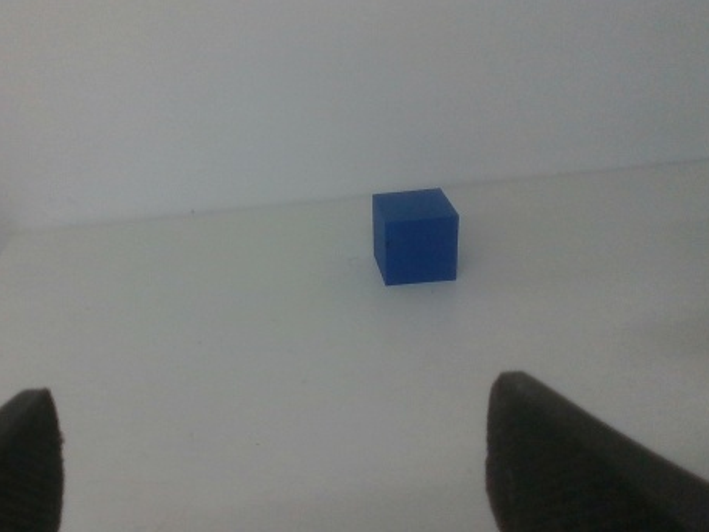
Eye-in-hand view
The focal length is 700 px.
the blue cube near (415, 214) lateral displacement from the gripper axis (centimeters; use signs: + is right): 10.5
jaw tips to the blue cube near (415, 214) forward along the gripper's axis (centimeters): 35.5
